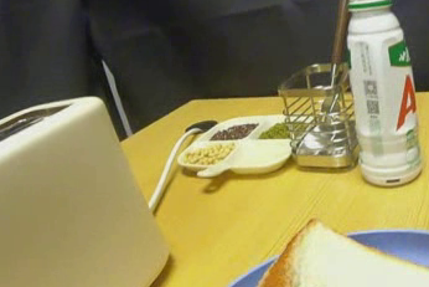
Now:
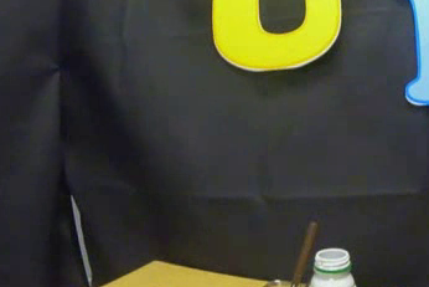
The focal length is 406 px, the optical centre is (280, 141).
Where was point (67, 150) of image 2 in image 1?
[92, 18]
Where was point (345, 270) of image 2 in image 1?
[386, 4]
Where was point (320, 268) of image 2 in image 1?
[356, 6]
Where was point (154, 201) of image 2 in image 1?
[186, 42]
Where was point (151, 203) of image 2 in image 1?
[183, 44]
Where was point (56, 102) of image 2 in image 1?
out of view
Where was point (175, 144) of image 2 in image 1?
out of view
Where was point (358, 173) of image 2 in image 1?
out of view
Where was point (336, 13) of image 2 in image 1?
out of view
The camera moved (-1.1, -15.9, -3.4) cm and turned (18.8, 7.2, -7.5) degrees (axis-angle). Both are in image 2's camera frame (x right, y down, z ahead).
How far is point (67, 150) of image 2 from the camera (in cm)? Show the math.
In image 1: (92, 18)
Lens distortion: too large to triangulate
Estimated depth ~ 102.1 cm
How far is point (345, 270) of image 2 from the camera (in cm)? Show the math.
In image 1: (386, 4)
Lens distortion: too large to triangulate
Estimated depth ~ 40.2 cm
